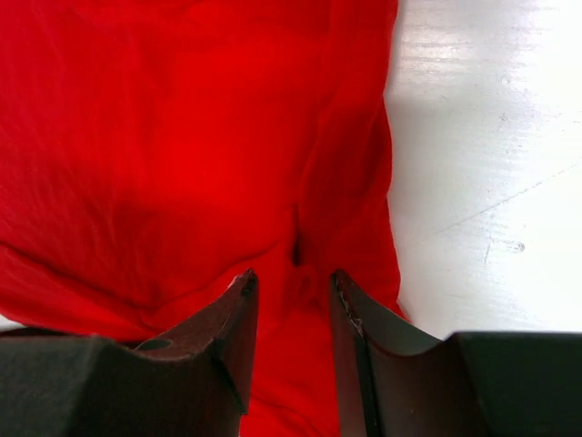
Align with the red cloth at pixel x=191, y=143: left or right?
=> left
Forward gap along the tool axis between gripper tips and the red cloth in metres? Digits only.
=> 0.081
